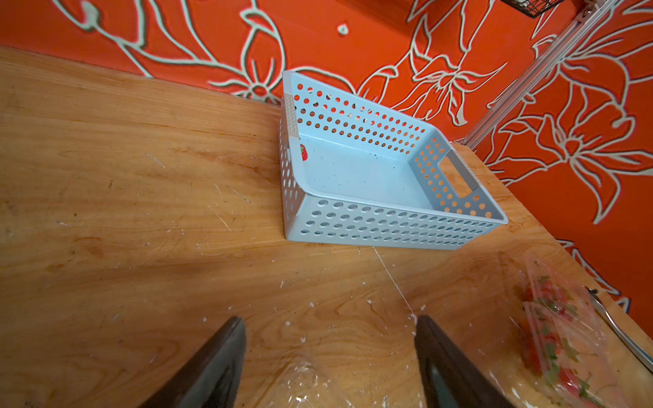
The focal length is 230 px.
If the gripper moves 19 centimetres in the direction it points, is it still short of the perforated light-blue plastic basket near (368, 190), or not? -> yes
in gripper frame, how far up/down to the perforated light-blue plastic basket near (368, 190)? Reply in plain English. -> The up/down move of the end effector in its own frame that lines it up with the perforated light-blue plastic basket near (368, 190) is 6.2 centimetres down.
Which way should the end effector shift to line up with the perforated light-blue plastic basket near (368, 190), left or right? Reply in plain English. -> Aligning the TCP with the perforated light-blue plastic basket near (368, 190) requires a shift to the right.
